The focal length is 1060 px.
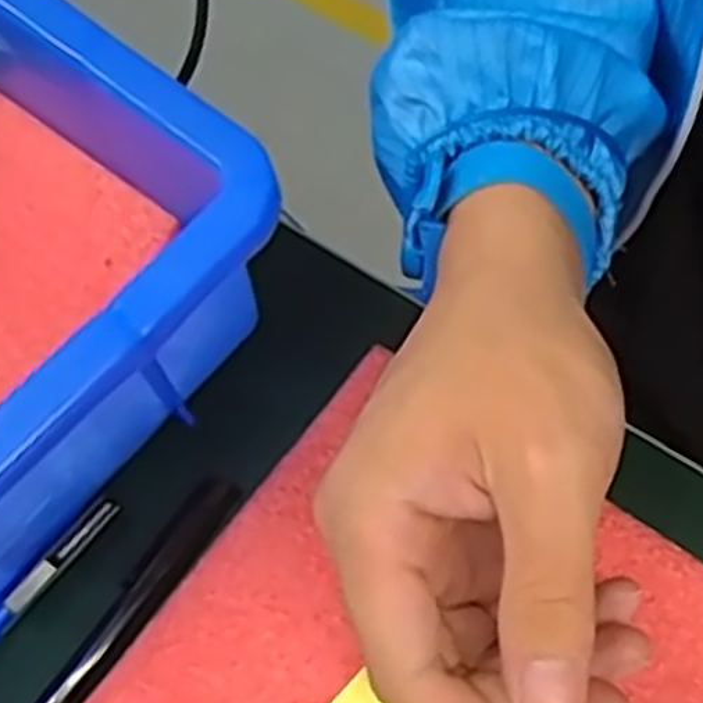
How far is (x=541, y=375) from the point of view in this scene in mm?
250

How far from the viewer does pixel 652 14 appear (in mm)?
340

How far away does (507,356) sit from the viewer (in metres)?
0.253

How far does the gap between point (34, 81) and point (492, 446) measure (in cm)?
21.2

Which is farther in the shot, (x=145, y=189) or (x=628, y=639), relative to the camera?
(x=145, y=189)

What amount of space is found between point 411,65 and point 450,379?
11.1 centimetres

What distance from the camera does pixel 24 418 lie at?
10.39 inches

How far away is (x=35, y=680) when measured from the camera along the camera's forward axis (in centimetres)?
31.1

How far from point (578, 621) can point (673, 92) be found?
19.3 centimetres

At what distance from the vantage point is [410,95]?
321 mm

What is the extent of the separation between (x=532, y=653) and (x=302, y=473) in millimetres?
110

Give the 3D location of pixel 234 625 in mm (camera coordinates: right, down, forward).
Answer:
(-33, 79, 304)

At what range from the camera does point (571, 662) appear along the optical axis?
233 mm

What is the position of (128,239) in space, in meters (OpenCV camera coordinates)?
(-0.066, -0.033, 0.341)

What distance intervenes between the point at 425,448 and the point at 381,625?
4.3 cm

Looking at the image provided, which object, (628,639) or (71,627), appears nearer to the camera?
(628,639)

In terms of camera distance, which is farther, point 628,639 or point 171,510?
point 171,510

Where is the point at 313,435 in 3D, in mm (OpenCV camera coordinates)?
(-11, 26, 328)

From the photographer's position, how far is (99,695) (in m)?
0.300

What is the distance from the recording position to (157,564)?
1.043ft

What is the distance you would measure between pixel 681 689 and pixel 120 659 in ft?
0.531
